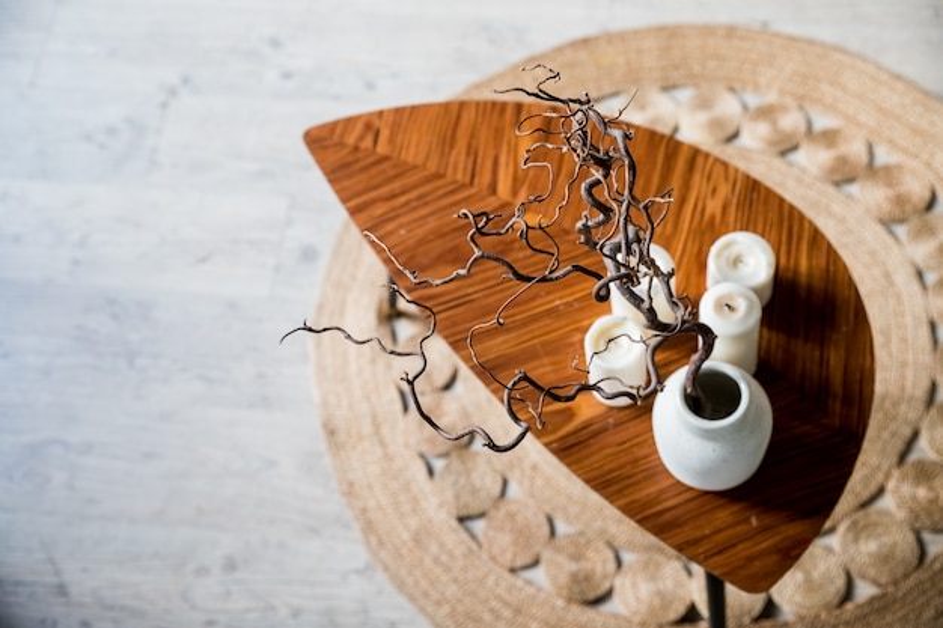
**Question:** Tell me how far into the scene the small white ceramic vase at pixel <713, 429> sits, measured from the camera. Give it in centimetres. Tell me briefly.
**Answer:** Approximately 178 cm.

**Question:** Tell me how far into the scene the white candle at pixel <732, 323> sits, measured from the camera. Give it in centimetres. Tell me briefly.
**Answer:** Approximately 189 cm.

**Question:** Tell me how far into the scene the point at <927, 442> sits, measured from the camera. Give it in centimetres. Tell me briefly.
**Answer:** Approximately 229 cm.

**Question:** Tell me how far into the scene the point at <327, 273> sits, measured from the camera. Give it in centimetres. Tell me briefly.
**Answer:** Approximately 261 cm.

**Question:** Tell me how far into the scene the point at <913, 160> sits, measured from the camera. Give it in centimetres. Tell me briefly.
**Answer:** Approximately 251 cm.

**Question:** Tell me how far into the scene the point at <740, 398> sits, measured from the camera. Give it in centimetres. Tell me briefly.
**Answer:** Approximately 183 cm.

